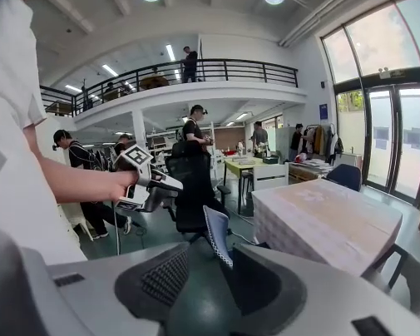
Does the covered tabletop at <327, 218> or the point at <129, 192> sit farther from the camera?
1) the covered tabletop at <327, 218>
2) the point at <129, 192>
1
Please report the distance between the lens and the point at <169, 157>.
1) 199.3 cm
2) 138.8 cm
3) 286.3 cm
2
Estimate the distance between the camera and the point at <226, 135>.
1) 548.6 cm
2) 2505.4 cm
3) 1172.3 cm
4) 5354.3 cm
1
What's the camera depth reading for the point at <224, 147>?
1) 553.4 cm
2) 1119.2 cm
1
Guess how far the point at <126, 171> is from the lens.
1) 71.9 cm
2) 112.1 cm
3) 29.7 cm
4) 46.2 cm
3
